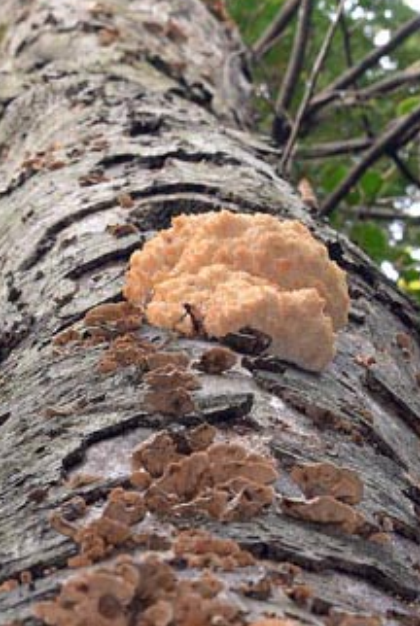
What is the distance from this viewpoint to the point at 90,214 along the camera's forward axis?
1913 mm

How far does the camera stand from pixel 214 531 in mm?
1156

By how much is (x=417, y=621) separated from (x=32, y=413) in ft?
1.70

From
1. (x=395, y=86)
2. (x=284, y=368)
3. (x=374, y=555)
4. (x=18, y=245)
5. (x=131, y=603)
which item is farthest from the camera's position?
(x=395, y=86)

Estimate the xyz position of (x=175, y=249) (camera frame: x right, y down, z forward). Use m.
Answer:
(-0.05, -0.08, 1.68)

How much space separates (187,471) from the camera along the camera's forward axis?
1.22 metres

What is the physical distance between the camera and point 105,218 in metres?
1.89

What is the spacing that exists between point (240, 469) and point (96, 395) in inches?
9.8

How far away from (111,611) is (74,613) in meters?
0.03

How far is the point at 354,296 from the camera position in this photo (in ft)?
6.14

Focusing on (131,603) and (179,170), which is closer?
(131,603)

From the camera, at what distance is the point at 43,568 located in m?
1.11

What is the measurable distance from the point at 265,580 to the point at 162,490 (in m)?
0.17

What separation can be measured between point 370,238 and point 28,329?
2669 millimetres

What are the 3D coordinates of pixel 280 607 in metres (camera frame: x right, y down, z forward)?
(0.06, 0.24, 1.05)

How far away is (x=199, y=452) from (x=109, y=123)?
1112 mm

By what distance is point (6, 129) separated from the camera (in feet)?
7.89

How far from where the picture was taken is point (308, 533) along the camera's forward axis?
1.20m

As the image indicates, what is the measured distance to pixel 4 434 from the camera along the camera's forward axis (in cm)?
145

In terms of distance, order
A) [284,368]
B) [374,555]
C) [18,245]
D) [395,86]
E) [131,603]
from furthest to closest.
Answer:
[395,86], [18,245], [284,368], [374,555], [131,603]

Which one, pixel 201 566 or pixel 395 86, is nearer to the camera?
pixel 201 566

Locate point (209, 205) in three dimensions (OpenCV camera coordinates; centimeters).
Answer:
(0, -16, 188)

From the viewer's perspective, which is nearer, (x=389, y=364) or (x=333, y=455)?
(x=333, y=455)
